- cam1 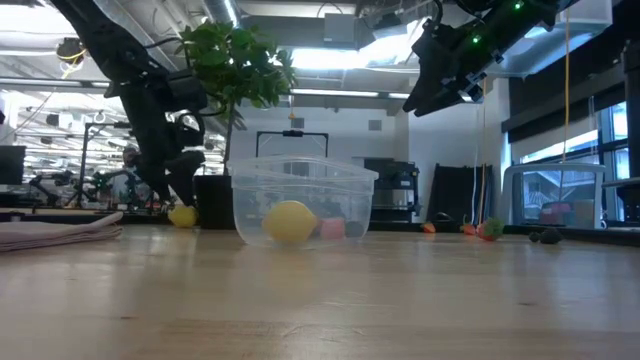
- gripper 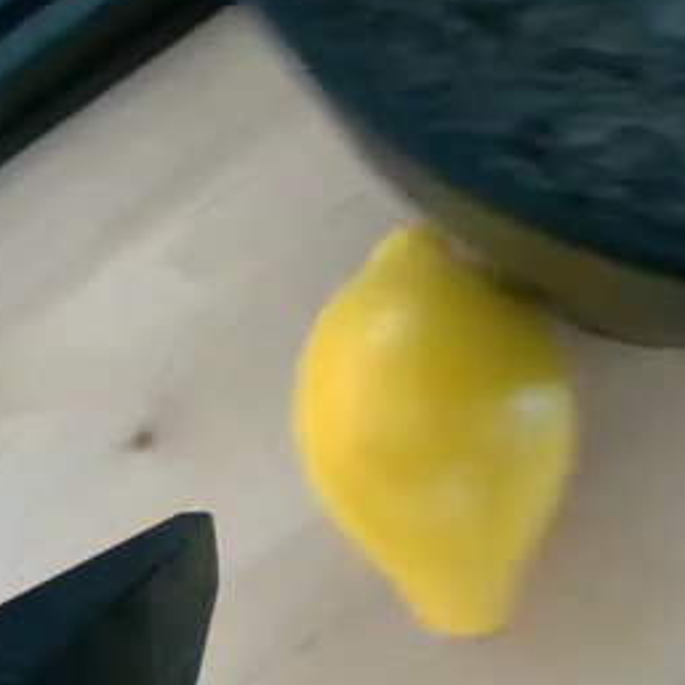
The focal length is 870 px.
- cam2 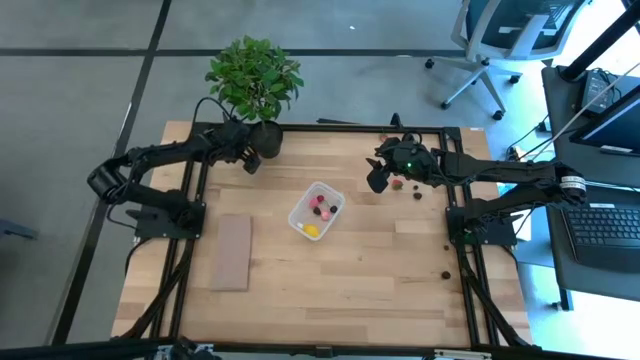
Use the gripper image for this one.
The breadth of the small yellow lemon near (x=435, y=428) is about 5.0cm.
